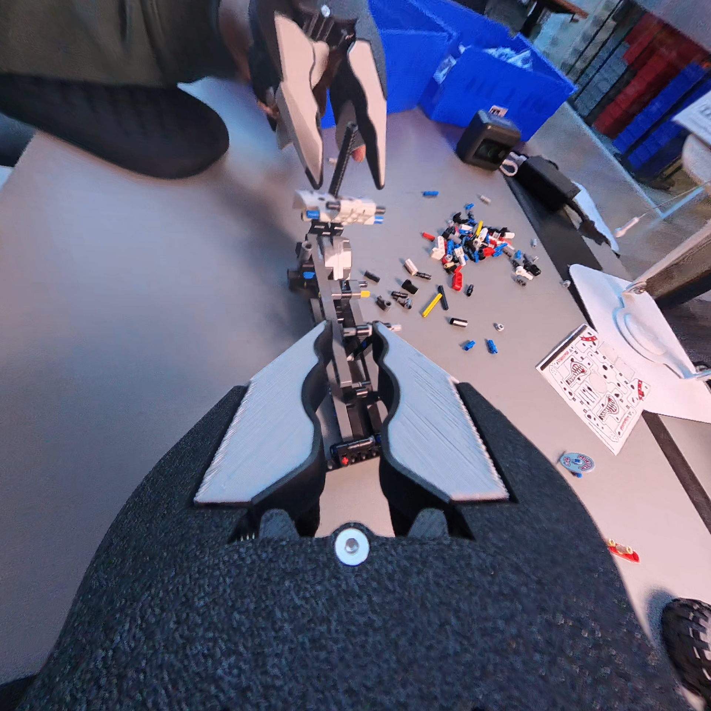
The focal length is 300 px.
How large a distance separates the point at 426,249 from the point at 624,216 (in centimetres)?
347.8

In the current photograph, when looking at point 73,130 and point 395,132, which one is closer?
point 73,130

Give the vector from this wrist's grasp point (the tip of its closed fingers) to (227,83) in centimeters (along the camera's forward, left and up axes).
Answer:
(22.1, 16.1, 32.6)

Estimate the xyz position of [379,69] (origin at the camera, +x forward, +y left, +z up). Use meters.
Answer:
(0.236, -0.019, 0.226)

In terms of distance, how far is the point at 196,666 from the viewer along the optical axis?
0.129ft

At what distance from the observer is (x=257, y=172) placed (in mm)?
315

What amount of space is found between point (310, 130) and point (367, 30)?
10.5 centimetres

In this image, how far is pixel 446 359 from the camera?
276 mm

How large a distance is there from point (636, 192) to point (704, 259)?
1.991 metres

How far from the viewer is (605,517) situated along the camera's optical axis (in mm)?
249

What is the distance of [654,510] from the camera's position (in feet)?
0.882

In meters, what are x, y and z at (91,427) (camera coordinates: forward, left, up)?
(0.168, 0.149, -0.040)

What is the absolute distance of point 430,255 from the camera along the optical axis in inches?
13.51

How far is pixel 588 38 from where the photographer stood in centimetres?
377.8

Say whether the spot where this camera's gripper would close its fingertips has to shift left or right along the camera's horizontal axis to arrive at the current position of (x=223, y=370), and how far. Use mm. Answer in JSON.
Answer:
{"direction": "left", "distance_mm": 91}

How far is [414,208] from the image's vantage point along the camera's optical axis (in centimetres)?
37.9

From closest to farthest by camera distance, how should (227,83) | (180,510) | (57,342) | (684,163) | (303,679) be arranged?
(303,679) < (180,510) < (57,342) < (684,163) < (227,83)

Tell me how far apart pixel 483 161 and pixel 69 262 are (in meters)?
0.560

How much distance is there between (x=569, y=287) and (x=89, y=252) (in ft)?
1.722

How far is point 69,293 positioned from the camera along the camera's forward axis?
19.8 centimetres

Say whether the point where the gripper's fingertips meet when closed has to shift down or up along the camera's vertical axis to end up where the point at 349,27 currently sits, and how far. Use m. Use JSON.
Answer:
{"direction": "up", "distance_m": 0.233}

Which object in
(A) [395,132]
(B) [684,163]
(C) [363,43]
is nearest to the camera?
(C) [363,43]

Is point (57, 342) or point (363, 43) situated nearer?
point (57, 342)

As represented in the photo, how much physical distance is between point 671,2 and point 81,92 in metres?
5.574

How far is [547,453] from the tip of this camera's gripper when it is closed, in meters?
0.224

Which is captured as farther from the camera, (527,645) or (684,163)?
(684,163)

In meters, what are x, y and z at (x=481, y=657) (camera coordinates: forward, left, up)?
(0.040, -0.017, -0.041)
